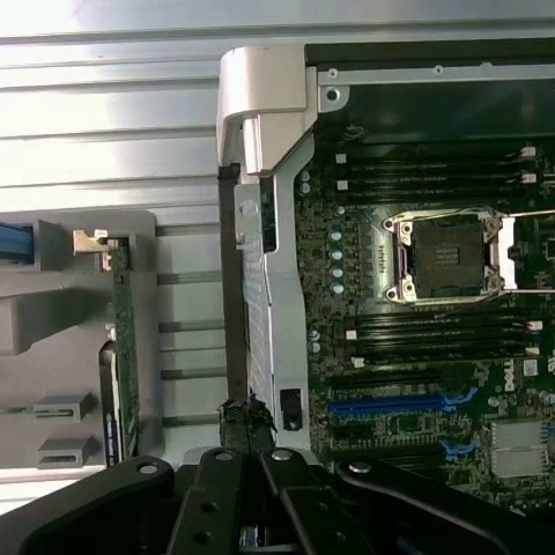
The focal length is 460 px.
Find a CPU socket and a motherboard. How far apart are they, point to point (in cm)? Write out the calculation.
CPU socket: pixel (445, 248), depth ≈ 36.1 cm
Motherboard: pixel (448, 278), depth ≈ 36.2 cm
Offset in the image plane ≈ 2.4 cm
Depth offset = 36.2 - 36.1 = 0.1 cm
Straight-line distance = sqrt(offset in the image plane^2 + depth offset^2) = sqrt(2.4^2 + 0.1^2) = 2.4 cm
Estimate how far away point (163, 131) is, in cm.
37.1
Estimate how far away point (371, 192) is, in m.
0.36
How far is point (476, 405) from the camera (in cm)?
36.8
